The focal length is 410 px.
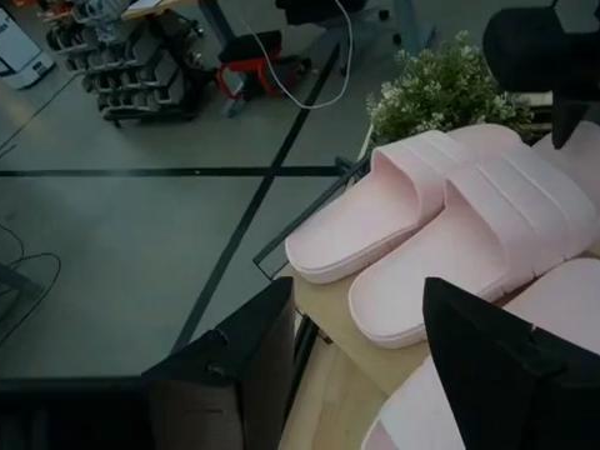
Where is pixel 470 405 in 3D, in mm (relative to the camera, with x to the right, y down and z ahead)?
(34, 36, 78)

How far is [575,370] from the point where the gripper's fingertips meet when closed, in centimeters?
5.7

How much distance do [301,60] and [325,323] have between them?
2554mm

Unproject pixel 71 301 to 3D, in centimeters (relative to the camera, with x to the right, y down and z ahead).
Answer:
(-120.2, 40.7, 219.5)

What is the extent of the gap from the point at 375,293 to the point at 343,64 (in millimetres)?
2519

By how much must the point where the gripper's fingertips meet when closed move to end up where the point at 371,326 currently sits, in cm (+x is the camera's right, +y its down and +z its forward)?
(4.2, 6.2, 21.6)

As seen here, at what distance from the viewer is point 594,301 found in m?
0.265

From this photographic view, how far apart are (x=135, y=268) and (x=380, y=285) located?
2047 millimetres

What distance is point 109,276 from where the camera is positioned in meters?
2.200

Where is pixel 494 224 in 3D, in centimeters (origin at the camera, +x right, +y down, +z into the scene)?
(14.7, 0.0, 29.6)

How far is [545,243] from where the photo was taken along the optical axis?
0.947 ft

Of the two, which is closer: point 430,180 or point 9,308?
point 430,180

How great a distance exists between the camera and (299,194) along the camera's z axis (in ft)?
6.572

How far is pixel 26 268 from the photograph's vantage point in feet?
8.435

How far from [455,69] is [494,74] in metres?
0.192

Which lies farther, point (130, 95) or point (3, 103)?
point (3, 103)

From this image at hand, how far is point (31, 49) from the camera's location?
15.182 feet

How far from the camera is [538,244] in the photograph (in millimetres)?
288

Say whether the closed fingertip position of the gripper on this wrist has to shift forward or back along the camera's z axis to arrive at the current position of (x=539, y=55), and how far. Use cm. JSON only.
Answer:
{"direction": "forward", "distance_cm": 13.3}

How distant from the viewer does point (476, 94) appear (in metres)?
0.427

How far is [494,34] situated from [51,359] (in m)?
2.299

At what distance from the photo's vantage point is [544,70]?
0.245m

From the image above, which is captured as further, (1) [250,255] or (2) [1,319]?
(2) [1,319]

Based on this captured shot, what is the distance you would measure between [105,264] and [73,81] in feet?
10.135

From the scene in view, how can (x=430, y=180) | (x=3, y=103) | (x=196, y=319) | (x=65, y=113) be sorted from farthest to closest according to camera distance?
(x=3, y=103)
(x=65, y=113)
(x=196, y=319)
(x=430, y=180)

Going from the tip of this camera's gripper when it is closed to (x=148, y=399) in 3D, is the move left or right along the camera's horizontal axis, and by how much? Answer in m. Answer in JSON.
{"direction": "left", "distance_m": 0.030}

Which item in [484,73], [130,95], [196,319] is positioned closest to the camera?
[484,73]
